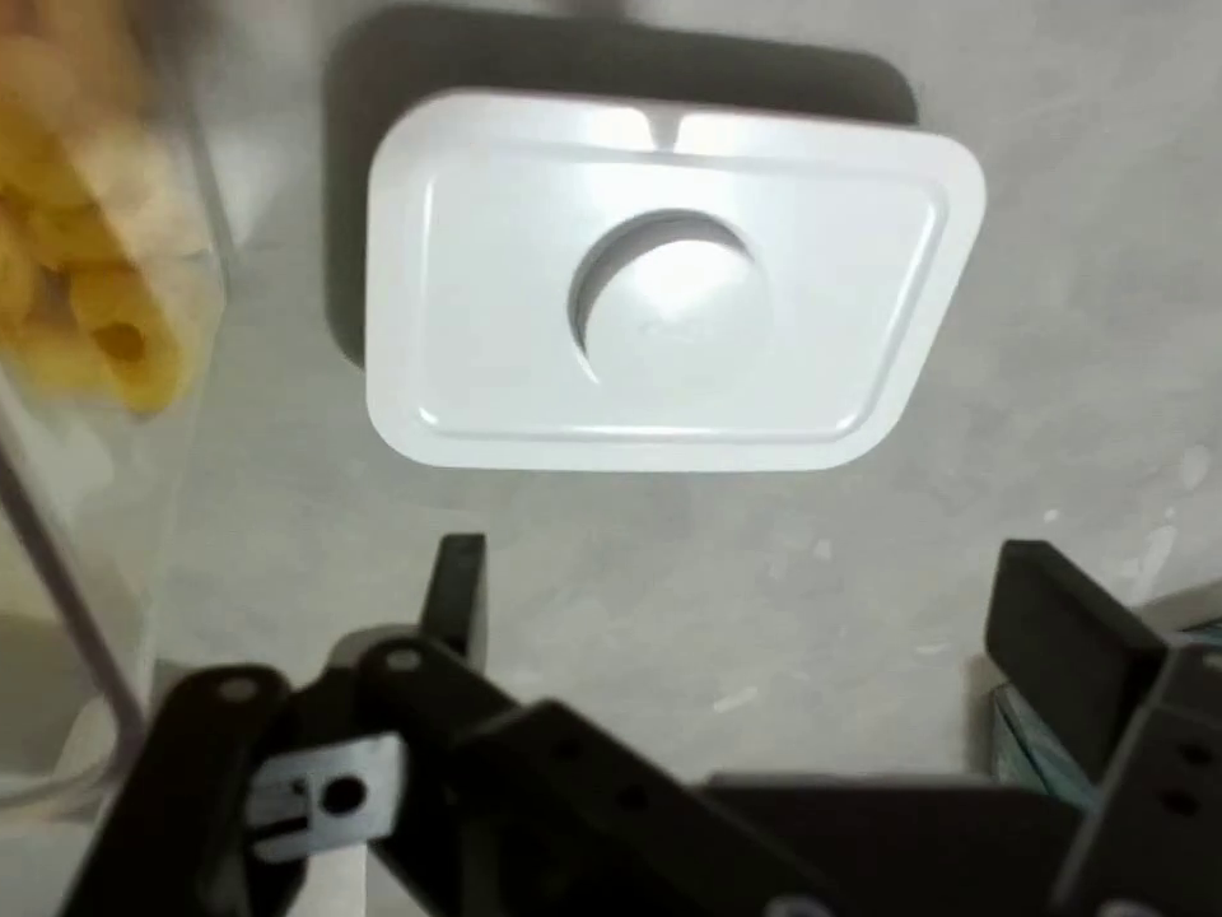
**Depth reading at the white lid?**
~24.6 centimeters.

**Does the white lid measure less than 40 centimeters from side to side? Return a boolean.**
True

